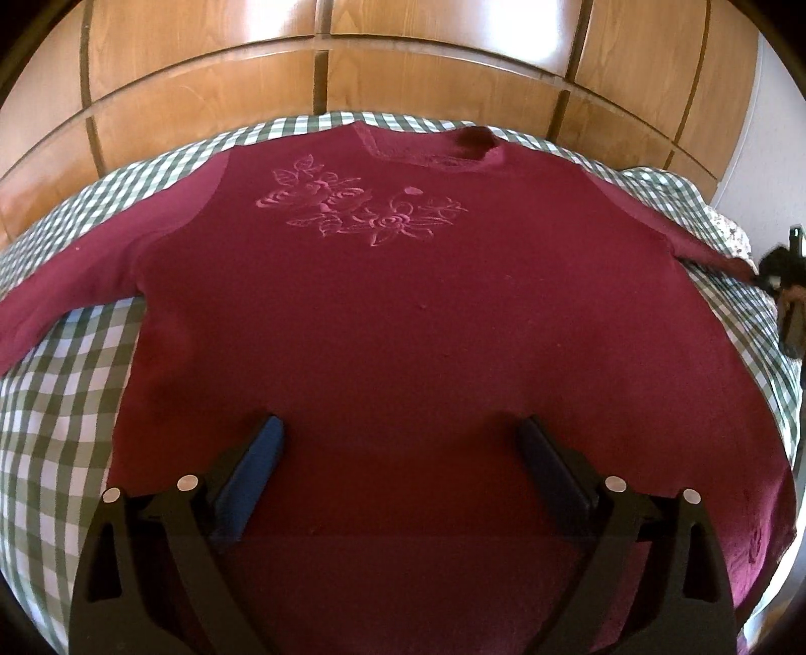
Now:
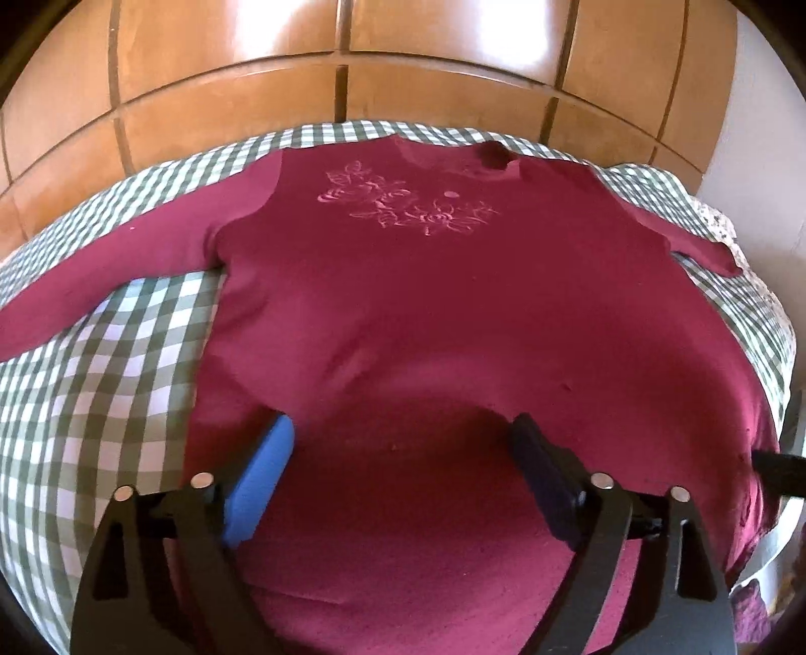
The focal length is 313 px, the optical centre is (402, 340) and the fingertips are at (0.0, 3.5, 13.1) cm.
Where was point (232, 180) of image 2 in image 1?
[177, 186]
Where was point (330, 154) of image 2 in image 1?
[281, 148]
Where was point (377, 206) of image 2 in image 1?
[321, 210]
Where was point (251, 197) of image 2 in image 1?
[190, 205]
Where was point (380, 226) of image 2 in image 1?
[320, 235]
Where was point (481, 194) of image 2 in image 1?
[448, 189]
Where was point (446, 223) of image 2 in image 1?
[401, 228]
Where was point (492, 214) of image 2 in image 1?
[460, 212]
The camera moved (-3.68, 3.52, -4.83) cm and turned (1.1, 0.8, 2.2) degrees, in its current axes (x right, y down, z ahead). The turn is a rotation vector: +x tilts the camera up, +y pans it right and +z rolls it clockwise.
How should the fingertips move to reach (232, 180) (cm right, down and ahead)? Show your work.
Same point in image 1: (177, 186)
Lens distortion: too large to triangulate
Estimated depth ≈ 21.4 cm
Right of the camera ≈ -14.6 cm
Down from the camera ≈ -13.8 cm
From the fingertips = (right, down, depth) - fingertips = (-14.6, -13.8, 21.4) - (0.0, 3.5, 13.1) = (-14.6, -17.3, 8.3) cm
Between the fingers? no
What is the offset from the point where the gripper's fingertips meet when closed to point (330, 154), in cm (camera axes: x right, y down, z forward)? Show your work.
Same point in image 1: (281, 148)
Lens distortion: too large to triangulate
Estimated depth ≈ 26.5 cm
Right of the camera ≈ -7.1 cm
Down from the camera ≈ -18.5 cm
From the fingertips = (right, down, depth) - fingertips = (-7.1, -18.5, 26.5) - (0.0, 3.5, 13.1) = (-7.1, -22.0, 13.4) cm
Between the fingers? no
